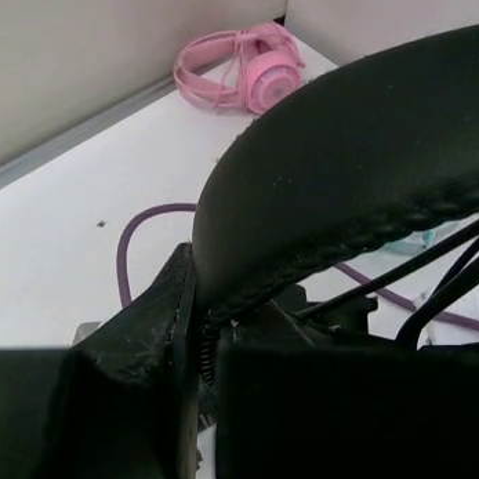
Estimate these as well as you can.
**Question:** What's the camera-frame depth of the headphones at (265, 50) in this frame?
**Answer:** 90.4 cm

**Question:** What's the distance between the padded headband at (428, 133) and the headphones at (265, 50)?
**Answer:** 86.8 cm

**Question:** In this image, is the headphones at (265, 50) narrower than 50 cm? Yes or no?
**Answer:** yes

